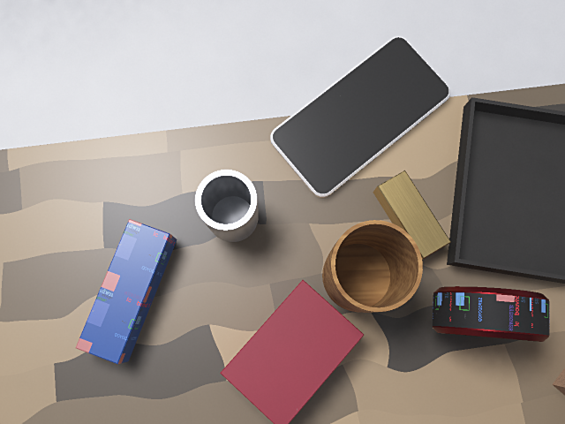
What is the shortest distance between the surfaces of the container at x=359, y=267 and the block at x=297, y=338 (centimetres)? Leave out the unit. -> 0.5
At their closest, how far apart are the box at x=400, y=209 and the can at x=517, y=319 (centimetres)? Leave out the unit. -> 2.7
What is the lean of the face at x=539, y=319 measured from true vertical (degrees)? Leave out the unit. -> 55
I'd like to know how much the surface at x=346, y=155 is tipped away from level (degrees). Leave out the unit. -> 0
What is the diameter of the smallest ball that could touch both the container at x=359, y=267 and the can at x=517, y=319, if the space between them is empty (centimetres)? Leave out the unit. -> 2.5
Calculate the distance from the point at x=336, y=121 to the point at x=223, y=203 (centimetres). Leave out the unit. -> 12.3
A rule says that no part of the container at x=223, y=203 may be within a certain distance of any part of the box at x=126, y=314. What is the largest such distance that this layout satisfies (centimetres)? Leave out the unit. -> 2.9
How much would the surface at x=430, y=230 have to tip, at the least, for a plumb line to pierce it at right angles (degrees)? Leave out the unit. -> 0
